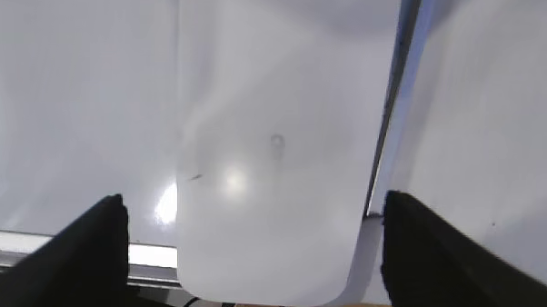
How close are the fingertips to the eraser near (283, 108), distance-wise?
35 millimetres
